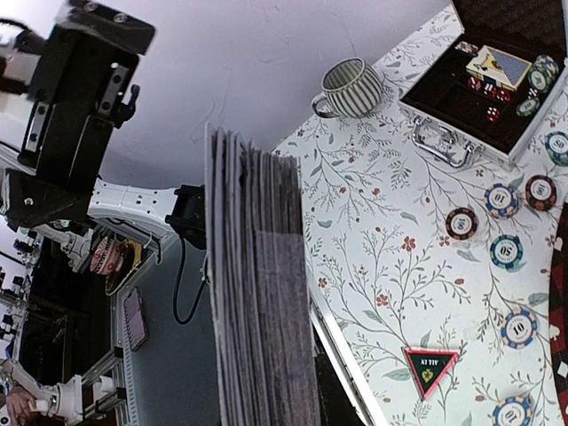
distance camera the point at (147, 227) Around 709 millimeters.
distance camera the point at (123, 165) Around 602 millimeters.
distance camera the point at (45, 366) Around 2154 millimeters.
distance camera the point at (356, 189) Around 446 millimeters.
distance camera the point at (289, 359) Around 61 millimeters.
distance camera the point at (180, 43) Around 483 millimeters.
